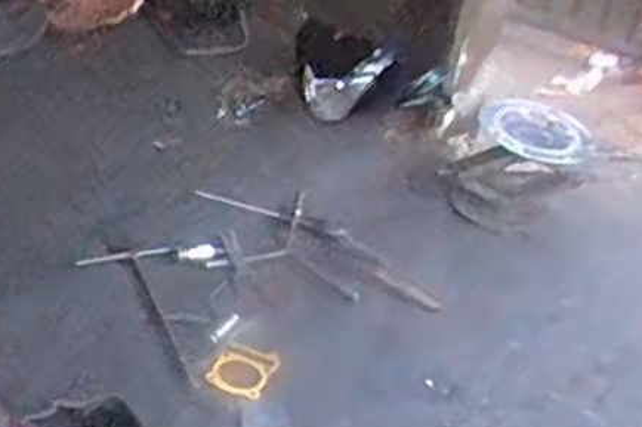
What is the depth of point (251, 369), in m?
1.358
